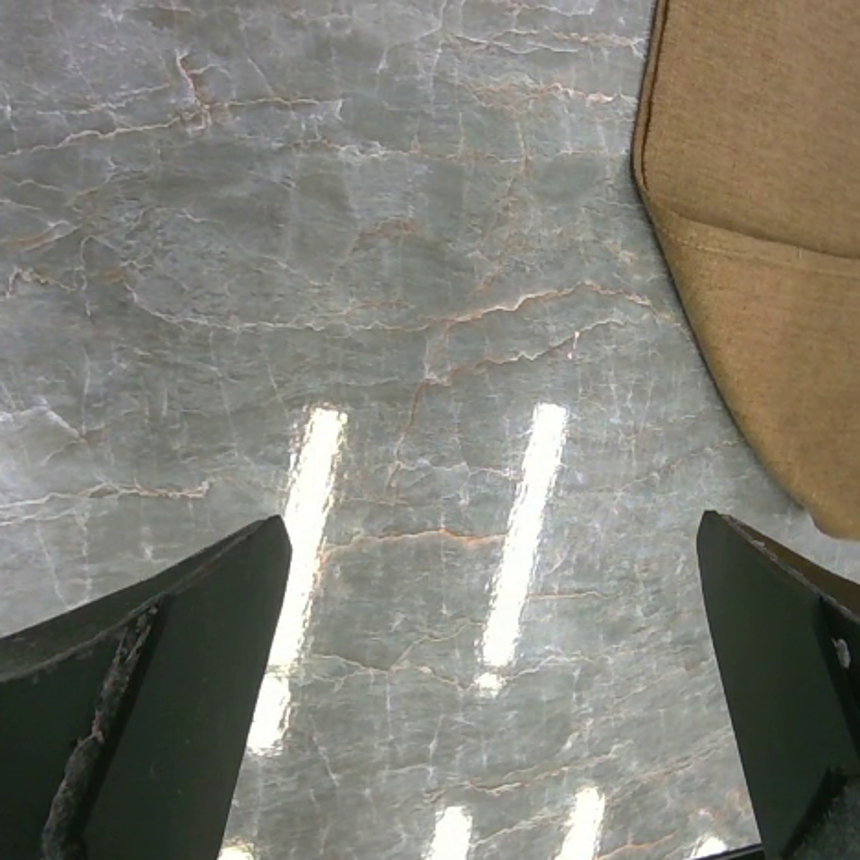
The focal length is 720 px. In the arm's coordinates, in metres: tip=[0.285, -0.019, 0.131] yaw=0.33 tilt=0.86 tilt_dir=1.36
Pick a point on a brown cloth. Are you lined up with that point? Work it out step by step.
Brown cloth: pixel (822, 151)
Spot straight below the gripper: (313, 444)
Gap right in the picture: about 0.265 m
Gap up in the picture: about 0.127 m
Picture right, in the arm's axes = (cos(yaw), sin(yaw)) = (cos(0.33), sin(0.33)) = (0.946, 0.324)
Picture up, in the arm's axes = (-sin(yaw), cos(yaw)) = (-0.324, 0.946)
Move = gap right * picture right + gap up * picture up = 0.265 * (0.946, 0.324) + 0.127 * (-0.324, 0.946) = (0.210, 0.206) m
New position = tip + move = (0.285, -0.019) + (0.210, 0.206) = (0.495, 0.187) m
Distance to move = sqrt(0.210^2 + 0.206^2) = 0.294 m
Lined up (within 0.02 m)? 0.294 >= 0.02, so no
